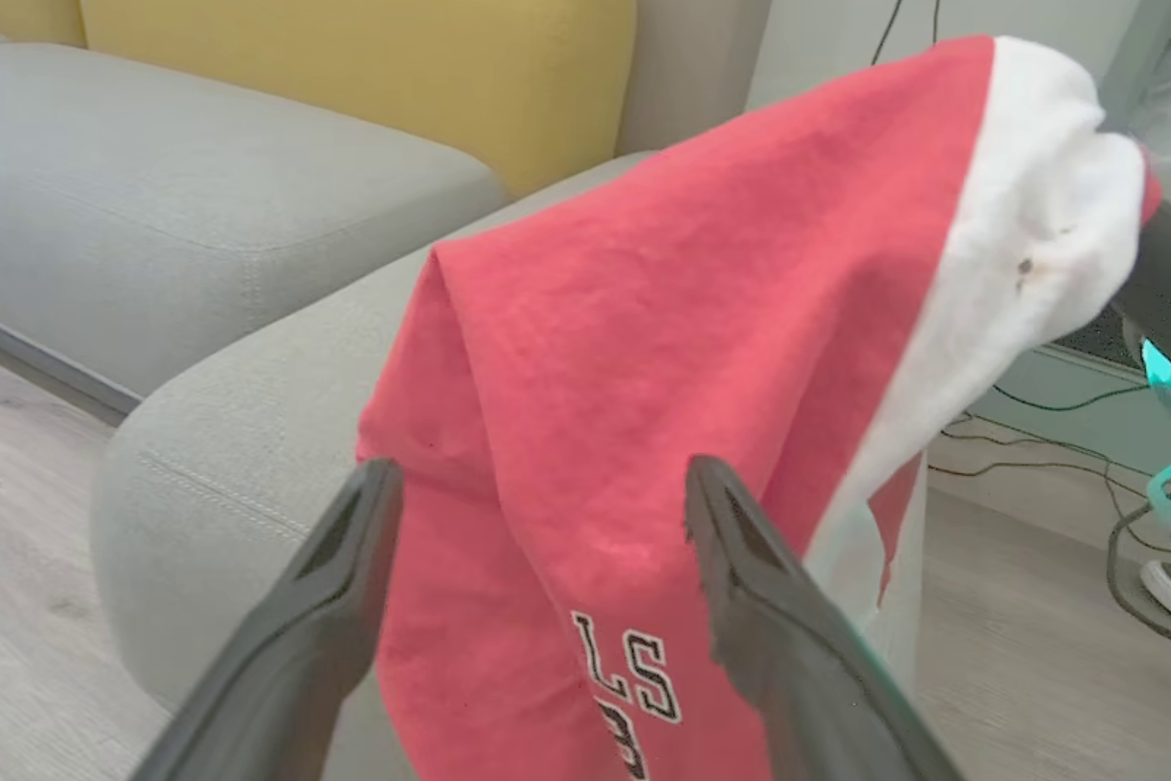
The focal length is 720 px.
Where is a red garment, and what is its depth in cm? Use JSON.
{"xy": [764, 307], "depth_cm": 13.6}
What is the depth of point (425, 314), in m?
0.164
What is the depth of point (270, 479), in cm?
44.3
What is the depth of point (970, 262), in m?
0.120
